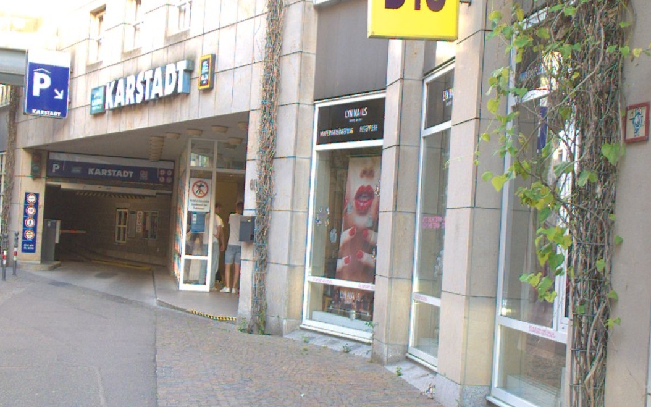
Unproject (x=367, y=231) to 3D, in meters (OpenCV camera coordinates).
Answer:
(0.57, 0.36, 13.53)

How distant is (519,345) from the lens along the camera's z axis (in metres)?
8.81

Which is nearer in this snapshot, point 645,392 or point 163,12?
point 645,392

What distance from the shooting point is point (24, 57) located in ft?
81.6

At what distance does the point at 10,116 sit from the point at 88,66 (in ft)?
20.3

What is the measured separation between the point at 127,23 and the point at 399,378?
1273cm

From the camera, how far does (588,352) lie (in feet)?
19.6

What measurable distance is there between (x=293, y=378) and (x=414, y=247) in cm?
234

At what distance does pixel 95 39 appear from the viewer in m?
23.1

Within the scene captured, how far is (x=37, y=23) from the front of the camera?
27088 millimetres

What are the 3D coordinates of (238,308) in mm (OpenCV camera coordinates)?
(-1537, 1767, 17561)

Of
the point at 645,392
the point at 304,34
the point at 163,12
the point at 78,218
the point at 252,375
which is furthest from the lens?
the point at 78,218

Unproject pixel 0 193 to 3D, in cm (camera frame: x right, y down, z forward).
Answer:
(-1019, -29, 3092)

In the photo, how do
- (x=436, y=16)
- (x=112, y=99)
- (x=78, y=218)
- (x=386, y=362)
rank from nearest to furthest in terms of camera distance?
(x=436, y=16)
(x=386, y=362)
(x=112, y=99)
(x=78, y=218)

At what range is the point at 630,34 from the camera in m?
5.87

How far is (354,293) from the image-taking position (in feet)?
44.4

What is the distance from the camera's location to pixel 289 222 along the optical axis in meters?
14.5

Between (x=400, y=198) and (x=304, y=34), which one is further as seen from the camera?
(x=304, y=34)

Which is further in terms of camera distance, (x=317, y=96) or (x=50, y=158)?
(x=50, y=158)

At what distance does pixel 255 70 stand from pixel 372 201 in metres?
3.43

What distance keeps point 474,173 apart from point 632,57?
3.15m

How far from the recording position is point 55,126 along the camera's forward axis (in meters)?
25.1

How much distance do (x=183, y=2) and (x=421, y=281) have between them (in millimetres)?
9292
